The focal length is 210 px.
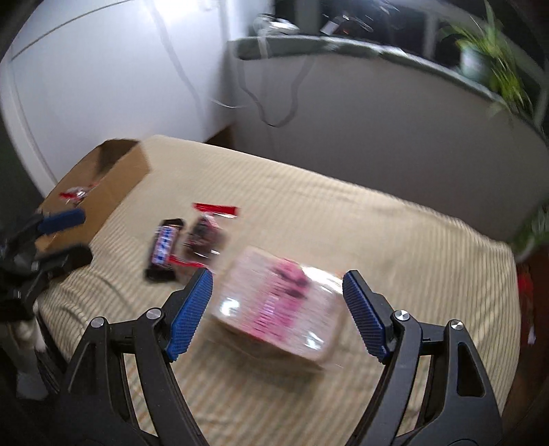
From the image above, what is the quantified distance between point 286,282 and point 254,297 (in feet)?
0.094

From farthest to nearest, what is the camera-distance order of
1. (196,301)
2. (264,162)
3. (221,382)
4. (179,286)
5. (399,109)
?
(399,109) > (264,162) > (179,286) > (221,382) > (196,301)

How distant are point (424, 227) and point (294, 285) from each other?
7.62 inches

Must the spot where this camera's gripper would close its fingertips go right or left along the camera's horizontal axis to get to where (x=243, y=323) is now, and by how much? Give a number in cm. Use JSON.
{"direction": "left", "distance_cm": 2.6}

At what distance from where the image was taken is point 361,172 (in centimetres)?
61.6

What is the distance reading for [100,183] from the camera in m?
0.232

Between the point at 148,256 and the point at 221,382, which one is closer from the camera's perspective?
the point at 221,382

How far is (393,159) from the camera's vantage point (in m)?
0.530

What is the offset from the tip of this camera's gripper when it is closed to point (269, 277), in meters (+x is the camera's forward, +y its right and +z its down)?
(0.043, -0.006, 0.014)

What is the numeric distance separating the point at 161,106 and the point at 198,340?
546mm

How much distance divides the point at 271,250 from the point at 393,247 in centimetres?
14.0

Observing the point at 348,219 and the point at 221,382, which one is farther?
the point at 348,219

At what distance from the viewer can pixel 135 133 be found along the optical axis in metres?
0.410

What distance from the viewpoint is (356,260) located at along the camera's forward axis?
210 mm

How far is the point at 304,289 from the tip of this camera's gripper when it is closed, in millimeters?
43

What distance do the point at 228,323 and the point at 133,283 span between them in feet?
0.453

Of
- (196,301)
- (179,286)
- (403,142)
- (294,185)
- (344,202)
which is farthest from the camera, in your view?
(403,142)

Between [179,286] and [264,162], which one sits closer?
[179,286]

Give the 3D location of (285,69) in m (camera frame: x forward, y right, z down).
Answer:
(0.495, 0.029, -0.420)

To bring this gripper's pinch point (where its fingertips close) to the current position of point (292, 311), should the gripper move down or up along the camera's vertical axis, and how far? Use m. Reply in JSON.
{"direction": "down", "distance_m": 0.035}

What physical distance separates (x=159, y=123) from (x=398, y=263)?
600 mm

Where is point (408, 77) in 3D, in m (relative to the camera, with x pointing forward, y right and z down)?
(0.349, 0.322, -0.338)

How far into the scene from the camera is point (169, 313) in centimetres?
7.2

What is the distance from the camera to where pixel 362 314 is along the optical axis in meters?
0.084

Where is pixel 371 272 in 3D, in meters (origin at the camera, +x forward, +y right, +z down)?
(0.200, 0.100, 0.057)

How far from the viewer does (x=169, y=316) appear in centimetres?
7.0

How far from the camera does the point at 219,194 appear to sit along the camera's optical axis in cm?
28.7
